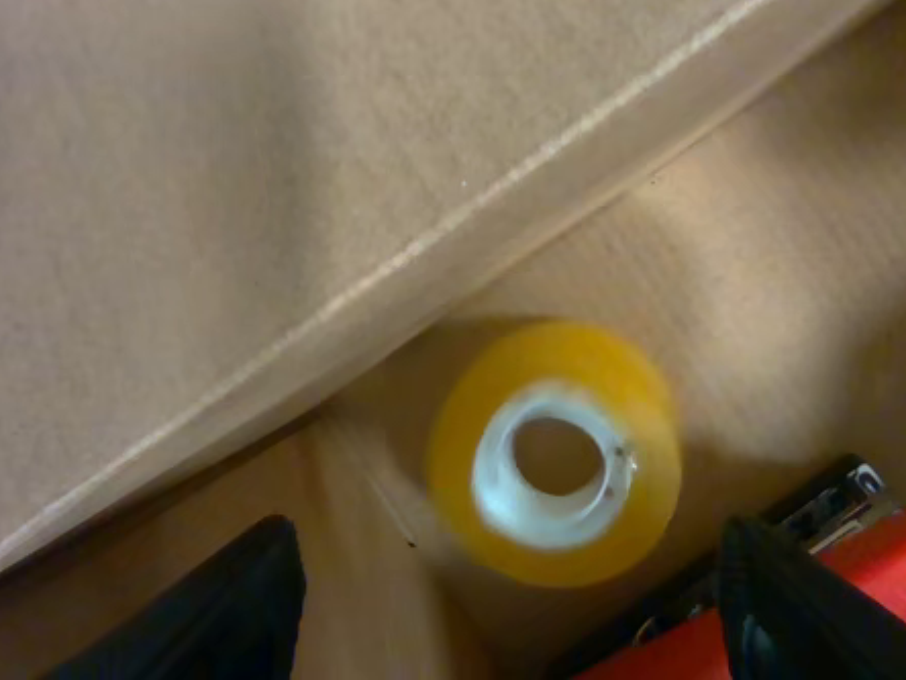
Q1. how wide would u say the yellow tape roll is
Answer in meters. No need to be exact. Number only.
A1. 0.06

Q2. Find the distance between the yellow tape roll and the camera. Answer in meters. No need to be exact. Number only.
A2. 0.16

